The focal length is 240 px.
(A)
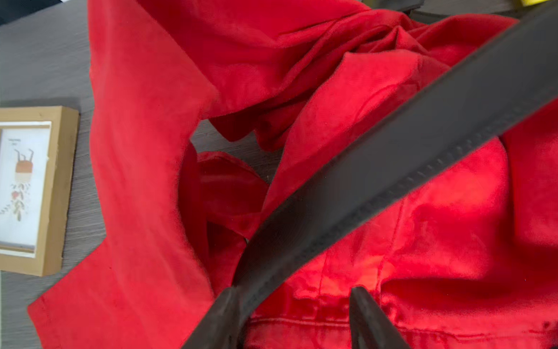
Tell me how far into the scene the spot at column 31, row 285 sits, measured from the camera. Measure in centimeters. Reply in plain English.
The z-distance from the camera to the spot at column 31, row 285 is 32.4 cm.
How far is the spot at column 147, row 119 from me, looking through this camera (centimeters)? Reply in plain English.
From where the picture was taken, the spot at column 147, row 119 is about 9.4 cm away.
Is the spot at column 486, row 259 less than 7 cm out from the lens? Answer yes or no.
no
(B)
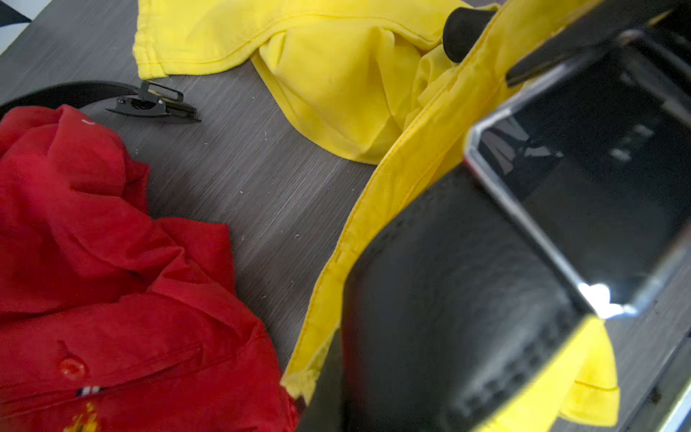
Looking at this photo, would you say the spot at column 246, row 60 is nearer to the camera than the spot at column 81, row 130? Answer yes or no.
no
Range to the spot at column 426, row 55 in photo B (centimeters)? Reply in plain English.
The estimated depth of the spot at column 426, row 55 in photo B from the camera is 18.5 cm.
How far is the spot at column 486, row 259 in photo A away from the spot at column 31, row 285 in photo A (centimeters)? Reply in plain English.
The straight-line distance between the spot at column 486, row 259 in photo A and the spot at column 31, row 285 in photo A is 47.9 cm.
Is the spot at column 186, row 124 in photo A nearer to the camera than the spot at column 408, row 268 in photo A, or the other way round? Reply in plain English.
The spot at column 408, row 268 in photo A and the spot at column 186, row 124 in photo A differ in depth, and the closer of them is the spot at column 186, row 124 in photo A.
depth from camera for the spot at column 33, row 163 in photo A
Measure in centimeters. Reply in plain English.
Seen from the camera, the spot at column 33, row 163 in photo A lies at a depth of 32.4 cm.
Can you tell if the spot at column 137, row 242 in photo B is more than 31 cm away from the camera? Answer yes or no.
no
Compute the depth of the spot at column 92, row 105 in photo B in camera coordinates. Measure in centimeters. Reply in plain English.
As far as I can tell, the spot at column 92, row 105 in photo B is 26.3 cm from the camera.
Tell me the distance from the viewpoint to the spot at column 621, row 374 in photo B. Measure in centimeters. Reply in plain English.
Measured from the camera, the spot at column 621, row 374 in photo B is 20.1 cm away.
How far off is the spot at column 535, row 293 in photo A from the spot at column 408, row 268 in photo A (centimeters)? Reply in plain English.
The distance from the spot at column 408, row 268 in photo A to the spot at column 535, row 293 in photo A is 5.6 cm.
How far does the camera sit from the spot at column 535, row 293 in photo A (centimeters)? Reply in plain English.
The spot at column 535, row 293 in photo A is at a depth of 11.2 cm.
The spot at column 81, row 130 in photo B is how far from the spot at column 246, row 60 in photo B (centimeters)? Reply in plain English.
Between the spot at column 246, row 60 in photo B and the spot at column 81, row 130 in photo B, the distance is 15.1 cm.
